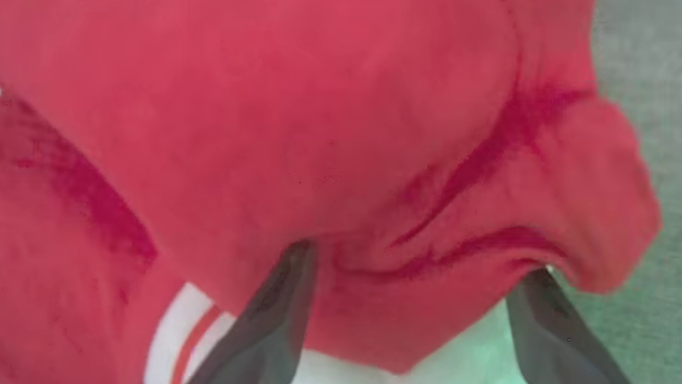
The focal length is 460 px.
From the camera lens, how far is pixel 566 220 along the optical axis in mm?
88

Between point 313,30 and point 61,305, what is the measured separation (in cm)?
10.4

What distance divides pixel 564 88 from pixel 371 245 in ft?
0.178

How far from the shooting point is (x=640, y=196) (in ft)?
0.297

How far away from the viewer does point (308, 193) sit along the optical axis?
10.5cm

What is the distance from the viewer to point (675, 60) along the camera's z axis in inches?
3.60

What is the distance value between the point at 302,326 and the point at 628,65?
0.295 ft

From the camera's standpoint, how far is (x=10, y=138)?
0.145m

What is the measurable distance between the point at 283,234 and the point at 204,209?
0.76 inches

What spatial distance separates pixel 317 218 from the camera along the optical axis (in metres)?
0.106

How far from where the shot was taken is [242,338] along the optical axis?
3.10 inches

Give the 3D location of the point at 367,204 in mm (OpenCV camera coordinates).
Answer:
(6, 3, 102)

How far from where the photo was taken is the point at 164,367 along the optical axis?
0.397ft

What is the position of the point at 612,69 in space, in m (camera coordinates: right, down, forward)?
(0.061, -0.028, 0.096)

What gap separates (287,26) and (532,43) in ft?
0.175

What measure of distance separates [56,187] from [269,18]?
82 mm

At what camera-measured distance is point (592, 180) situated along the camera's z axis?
87 millimetres

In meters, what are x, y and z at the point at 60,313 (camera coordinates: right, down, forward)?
(-0.078, 0.034, 0.138)
